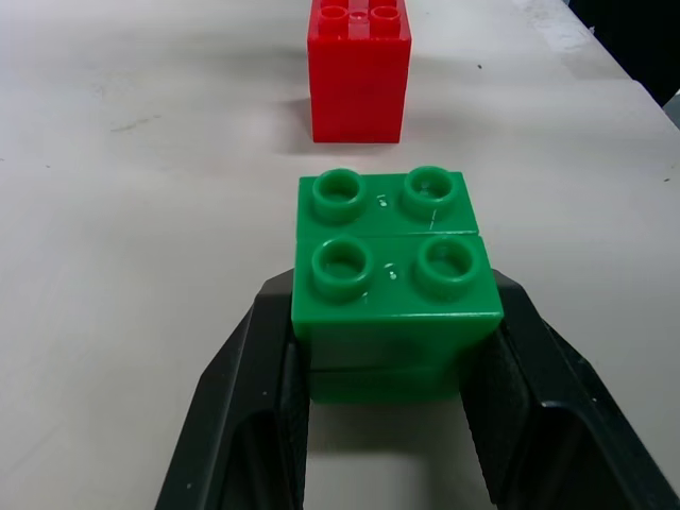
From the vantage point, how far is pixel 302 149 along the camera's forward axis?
14.4cm

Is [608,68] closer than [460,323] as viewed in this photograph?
No

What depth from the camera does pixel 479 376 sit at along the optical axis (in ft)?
0.251

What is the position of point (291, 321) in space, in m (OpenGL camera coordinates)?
(-0.009, -0.012, -0.073)

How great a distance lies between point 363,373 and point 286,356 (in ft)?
0.064

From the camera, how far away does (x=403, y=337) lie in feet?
0.229

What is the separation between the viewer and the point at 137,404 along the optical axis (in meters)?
0.088

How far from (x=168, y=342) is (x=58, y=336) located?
0.028 metres

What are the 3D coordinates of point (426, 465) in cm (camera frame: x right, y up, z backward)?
(1.6, -3.9, -7.7)

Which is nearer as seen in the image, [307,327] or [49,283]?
[307,327]

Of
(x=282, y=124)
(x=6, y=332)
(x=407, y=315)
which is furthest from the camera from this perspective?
(x=282, y=124)

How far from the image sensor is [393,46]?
12.5 cm

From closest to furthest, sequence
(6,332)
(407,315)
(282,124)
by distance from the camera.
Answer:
1. (407,315)
2. (6,332)
3. (282,124)

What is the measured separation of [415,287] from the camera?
0.069 m

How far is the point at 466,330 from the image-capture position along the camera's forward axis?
0.225 ft

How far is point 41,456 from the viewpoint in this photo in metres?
0.083

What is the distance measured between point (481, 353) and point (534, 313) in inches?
0.45

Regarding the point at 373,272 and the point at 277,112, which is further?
the point at 277,112

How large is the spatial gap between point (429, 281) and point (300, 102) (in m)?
0.117

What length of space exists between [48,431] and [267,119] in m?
0.115

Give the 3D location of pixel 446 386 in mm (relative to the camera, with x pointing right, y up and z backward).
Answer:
(21, -26, -83)

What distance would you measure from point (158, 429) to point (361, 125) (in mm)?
108

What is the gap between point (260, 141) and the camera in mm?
146
